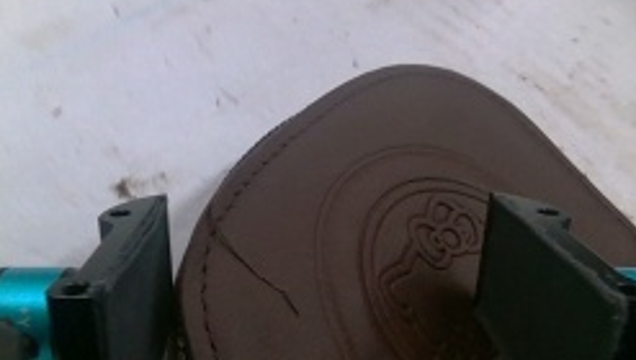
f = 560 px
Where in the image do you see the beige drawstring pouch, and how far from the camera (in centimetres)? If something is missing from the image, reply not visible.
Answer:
not visible
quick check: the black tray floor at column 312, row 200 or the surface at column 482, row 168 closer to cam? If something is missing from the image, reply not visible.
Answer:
not visible
